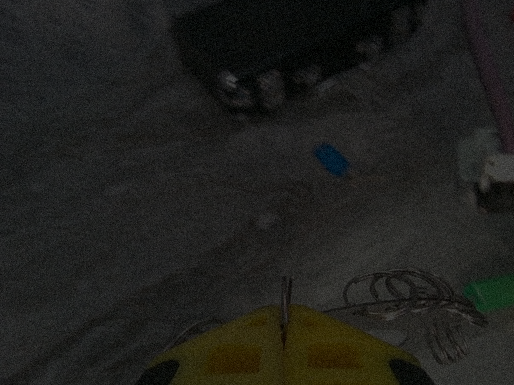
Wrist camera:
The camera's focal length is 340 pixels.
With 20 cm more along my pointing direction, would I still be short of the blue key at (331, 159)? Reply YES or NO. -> YES
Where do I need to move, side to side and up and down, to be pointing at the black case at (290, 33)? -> right by 1.0 cm / up by 8.0 cm
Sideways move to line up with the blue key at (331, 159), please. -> right by 5.2 cm
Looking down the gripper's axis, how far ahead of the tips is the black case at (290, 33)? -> 36.7 cm
